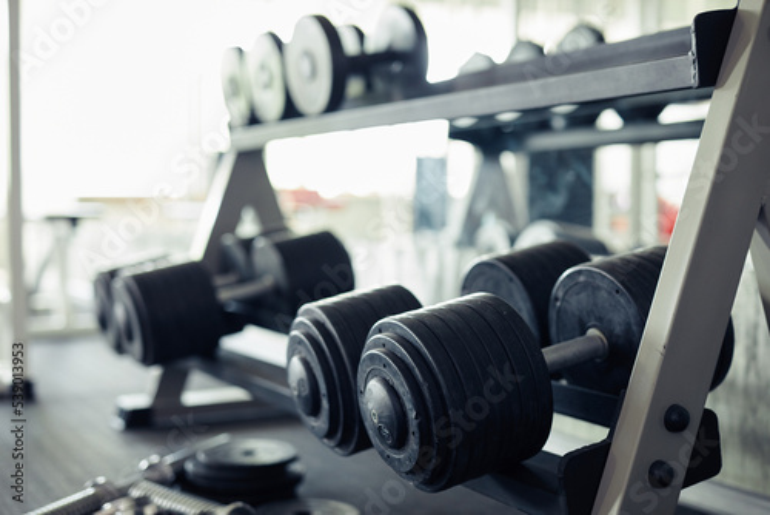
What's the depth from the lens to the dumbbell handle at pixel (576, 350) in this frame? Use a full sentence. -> The dumbbell handle at pixel (576, 350) has a depth from the camera of 130.8 cm.
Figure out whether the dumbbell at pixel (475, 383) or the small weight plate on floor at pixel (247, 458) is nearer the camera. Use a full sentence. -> Of the small weight plate on floor at pixel (247, 458) and the dumbbell at pixel (475, 383), the one in front from the camera's view is the dumbbell.
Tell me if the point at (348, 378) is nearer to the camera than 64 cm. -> no
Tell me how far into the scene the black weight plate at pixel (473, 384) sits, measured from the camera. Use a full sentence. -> From where the picture was taken, the black weight plate at pixel (473, 384) is about 117.7 cm away.
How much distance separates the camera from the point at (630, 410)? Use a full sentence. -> From where the picture was taken, the point at (630, 410) is about 117.9 cm away.
